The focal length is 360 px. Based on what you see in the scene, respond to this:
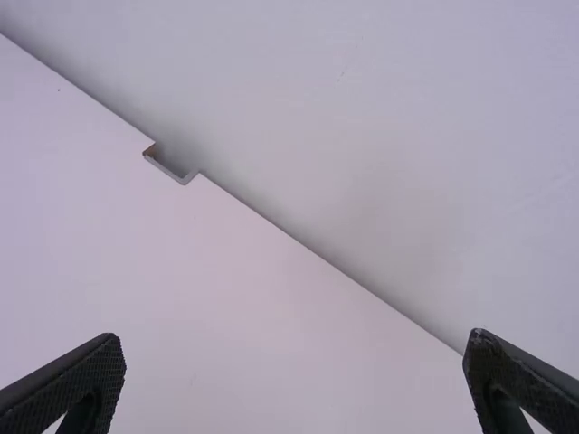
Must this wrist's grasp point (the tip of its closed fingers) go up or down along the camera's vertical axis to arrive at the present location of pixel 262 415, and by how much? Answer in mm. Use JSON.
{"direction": "down", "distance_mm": 145}

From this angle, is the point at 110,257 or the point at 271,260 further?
the point at 271,260

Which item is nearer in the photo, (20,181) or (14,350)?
(14,350)

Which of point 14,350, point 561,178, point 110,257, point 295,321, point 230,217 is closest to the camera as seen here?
point 14,350

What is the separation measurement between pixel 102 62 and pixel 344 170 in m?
0.322

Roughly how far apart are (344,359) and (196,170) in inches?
11.38

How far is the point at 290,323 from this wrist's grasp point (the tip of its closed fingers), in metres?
0.306

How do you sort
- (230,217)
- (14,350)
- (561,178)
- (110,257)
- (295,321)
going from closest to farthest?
1. (14,350)
2. (561,178)
3. (110,257)
4. (295,321)
5. (230,217)

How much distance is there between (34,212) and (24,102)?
5.85 inches

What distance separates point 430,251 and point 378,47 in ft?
0.752

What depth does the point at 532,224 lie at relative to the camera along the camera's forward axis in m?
0.338

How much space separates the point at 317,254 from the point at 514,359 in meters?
0.409

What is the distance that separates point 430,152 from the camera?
33.4 centimetres

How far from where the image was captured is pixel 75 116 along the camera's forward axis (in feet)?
1.363

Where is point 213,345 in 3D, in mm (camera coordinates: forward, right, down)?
(340, -75, 120)

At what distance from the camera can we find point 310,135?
375 millimetres

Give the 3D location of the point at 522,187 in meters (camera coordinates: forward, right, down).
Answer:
(0.319, 0.211, -0.031)

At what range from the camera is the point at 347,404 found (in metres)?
0.366

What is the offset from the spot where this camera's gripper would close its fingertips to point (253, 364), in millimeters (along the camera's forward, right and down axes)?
(253, -37, 106)

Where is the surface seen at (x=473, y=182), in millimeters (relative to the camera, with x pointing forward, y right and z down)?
(335, 174, -37)

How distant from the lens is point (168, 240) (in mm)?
381

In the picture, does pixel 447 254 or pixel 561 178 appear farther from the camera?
pixel 447 254

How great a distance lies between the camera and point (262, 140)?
0.405m

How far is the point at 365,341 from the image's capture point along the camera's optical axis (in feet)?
1.379

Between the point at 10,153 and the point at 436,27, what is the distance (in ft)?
1.357

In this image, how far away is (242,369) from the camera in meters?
0.341

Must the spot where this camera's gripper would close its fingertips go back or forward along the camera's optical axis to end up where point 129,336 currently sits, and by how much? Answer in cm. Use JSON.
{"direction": "forward", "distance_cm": 21.8}
